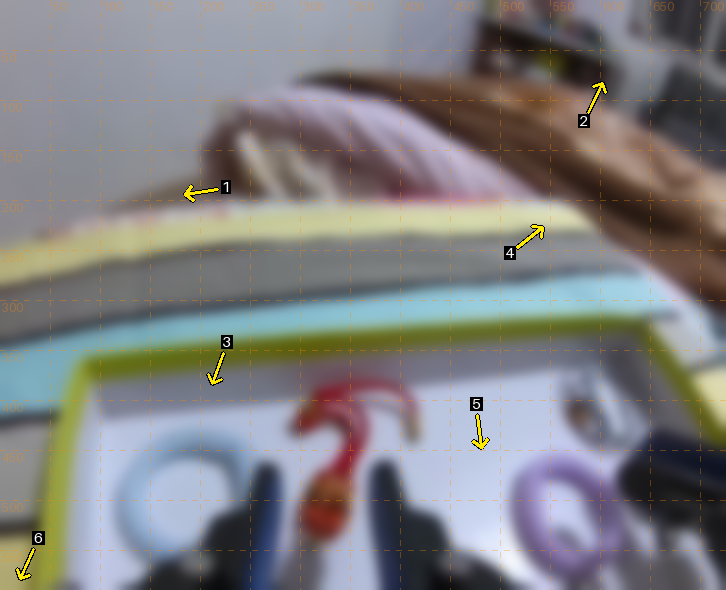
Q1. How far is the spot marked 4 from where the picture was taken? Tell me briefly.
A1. Estimated at 344 millimetres.

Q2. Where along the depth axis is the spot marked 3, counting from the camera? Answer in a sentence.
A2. I'd estimate 163 millimetres.

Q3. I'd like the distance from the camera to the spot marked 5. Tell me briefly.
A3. Approximately 175 millimetres.

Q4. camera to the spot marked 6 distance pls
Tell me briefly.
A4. Estimated at 97 millimetres.

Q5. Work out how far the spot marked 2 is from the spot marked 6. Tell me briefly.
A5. Straight line: 2412 millimetres.

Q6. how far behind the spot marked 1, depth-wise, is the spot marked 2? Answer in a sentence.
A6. It's 552 millimetres farther away.

